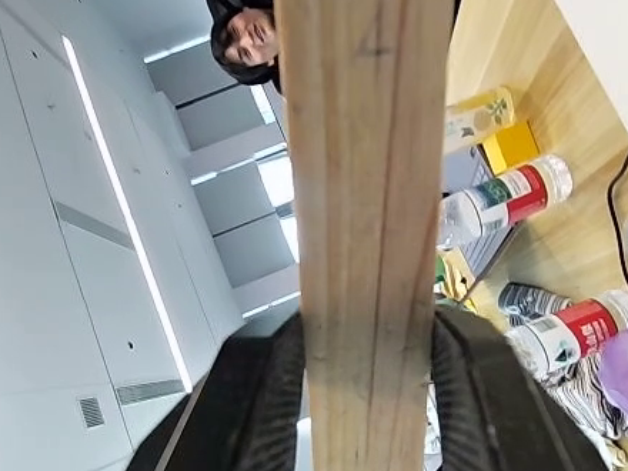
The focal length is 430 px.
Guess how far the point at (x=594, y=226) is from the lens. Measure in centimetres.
50.0cm.
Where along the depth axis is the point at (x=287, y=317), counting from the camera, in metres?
0.088m.
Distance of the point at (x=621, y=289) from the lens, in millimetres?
484mm.
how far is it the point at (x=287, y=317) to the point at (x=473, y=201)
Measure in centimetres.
47.3cm.
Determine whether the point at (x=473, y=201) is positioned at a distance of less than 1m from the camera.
Yes.
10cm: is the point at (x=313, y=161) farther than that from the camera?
No.
